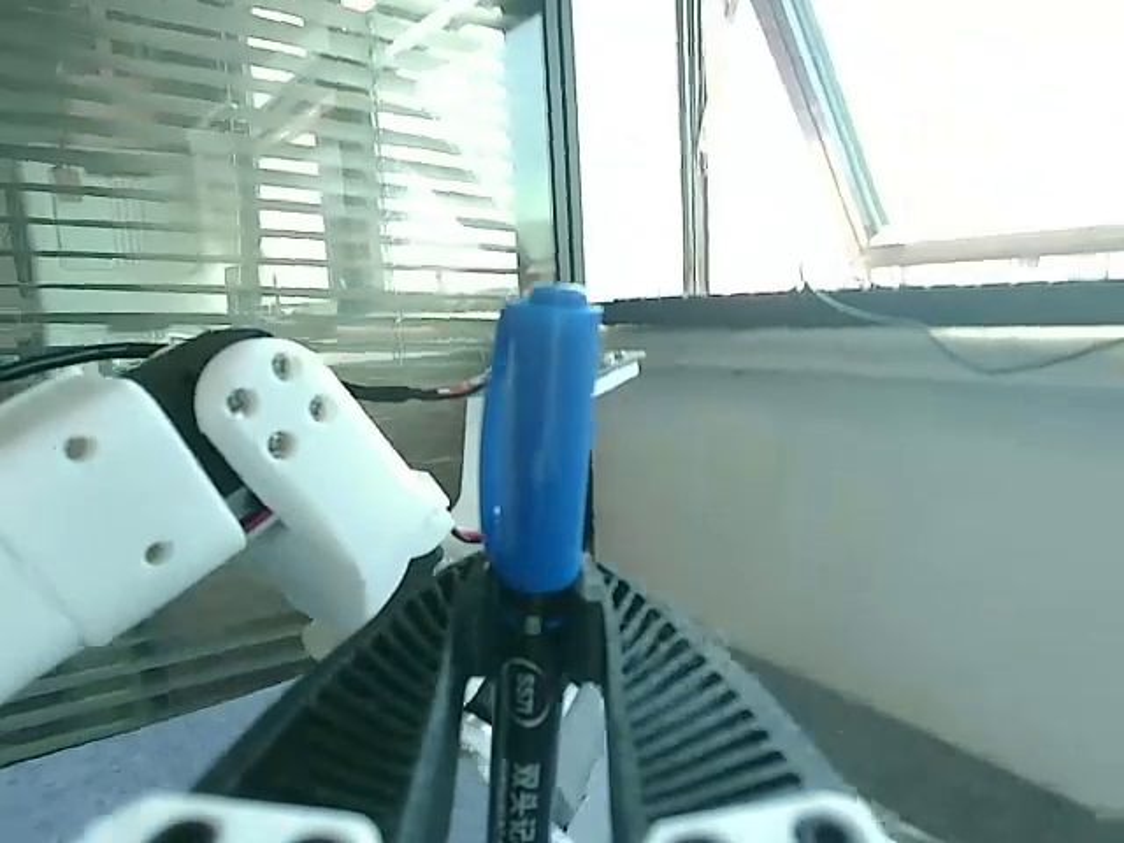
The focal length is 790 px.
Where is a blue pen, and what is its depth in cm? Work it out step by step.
Pixel: (536, 439)
Edges: (490, 560), (581, 568)
Span in the image = sqrt((581 - 490)^2 + (568 - 560)^2) = 91 px
Actual span ≈ 1.4 cm
Depth = focal length * actual span / span in the image = 790 * 1.4 / 91 = 12.2 cm
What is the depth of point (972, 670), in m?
0.51
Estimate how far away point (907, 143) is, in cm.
77.3
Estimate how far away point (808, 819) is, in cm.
7.4
